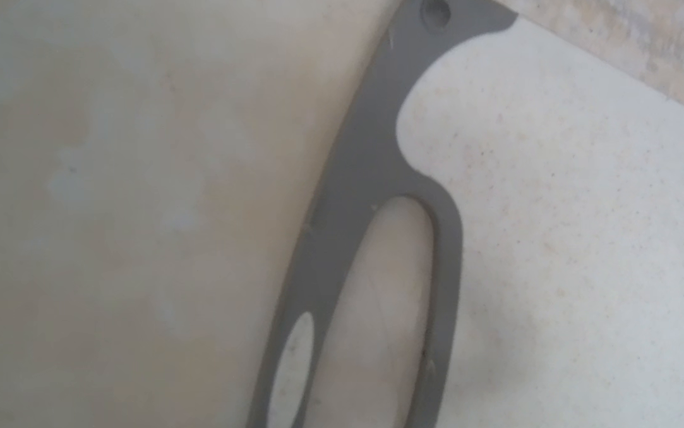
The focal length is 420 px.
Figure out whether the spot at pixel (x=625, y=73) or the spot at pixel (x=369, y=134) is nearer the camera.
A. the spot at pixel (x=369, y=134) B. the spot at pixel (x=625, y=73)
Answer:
A
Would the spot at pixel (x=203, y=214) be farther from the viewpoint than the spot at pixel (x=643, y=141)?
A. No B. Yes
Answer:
A
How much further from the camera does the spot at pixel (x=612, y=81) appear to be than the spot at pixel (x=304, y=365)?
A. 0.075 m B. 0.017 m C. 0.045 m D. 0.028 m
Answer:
D
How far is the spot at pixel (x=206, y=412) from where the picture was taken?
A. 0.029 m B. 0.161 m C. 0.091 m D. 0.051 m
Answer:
C
